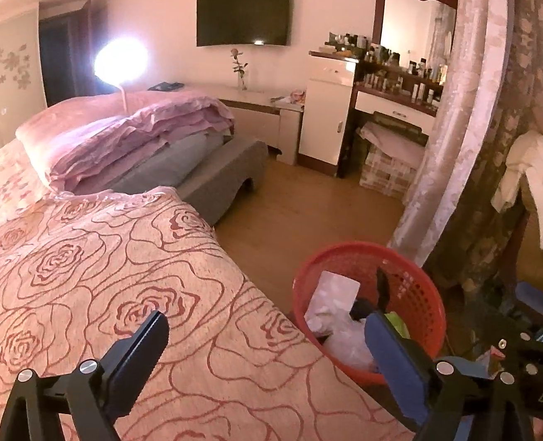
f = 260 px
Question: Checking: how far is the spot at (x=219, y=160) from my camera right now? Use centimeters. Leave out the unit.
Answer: 113.2

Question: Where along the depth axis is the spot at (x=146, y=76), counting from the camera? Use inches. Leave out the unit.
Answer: 99.1

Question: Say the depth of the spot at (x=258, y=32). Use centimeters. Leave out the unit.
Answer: 164.9

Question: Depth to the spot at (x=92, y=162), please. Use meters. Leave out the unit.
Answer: 0.656

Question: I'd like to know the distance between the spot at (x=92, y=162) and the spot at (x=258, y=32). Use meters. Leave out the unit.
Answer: 1.721

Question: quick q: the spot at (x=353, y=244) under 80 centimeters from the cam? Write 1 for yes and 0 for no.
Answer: 1

